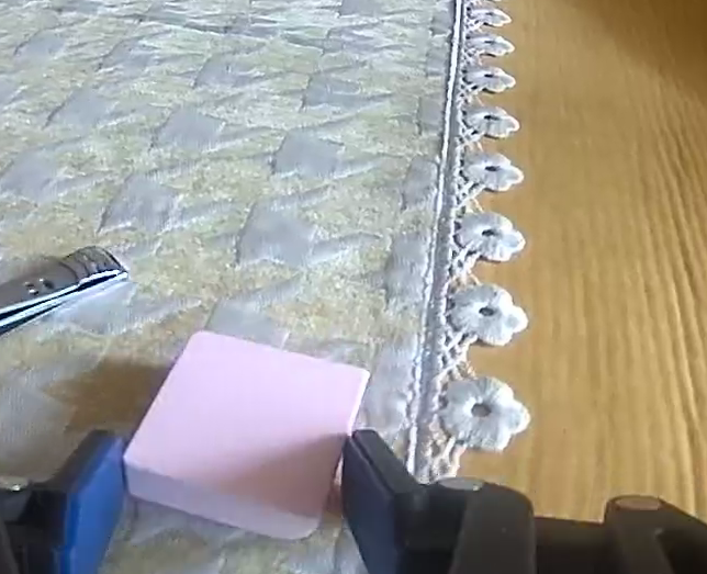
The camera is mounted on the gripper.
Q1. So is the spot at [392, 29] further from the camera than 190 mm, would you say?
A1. yes

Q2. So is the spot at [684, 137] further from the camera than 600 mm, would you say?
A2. no

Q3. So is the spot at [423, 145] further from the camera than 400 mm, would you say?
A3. no

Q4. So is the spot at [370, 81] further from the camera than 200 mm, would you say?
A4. yes

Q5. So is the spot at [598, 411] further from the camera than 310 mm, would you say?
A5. no

